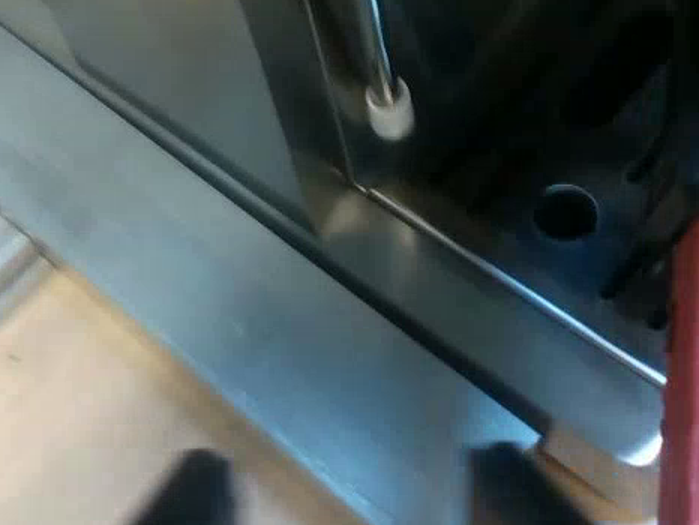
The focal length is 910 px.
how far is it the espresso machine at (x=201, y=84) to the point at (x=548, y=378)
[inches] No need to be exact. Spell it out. five inches
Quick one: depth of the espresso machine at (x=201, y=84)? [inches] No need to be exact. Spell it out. eleven inches
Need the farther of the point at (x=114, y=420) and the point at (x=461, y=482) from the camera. the point at (x=114, y=420)
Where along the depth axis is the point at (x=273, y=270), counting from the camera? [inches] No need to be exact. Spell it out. twelve inches
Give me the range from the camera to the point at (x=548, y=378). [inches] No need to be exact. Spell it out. eleven inches
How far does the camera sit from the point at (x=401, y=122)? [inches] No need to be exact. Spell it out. eleven inches
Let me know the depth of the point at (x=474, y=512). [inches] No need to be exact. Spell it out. ten inches
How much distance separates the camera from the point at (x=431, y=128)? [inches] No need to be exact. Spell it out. twelve inches
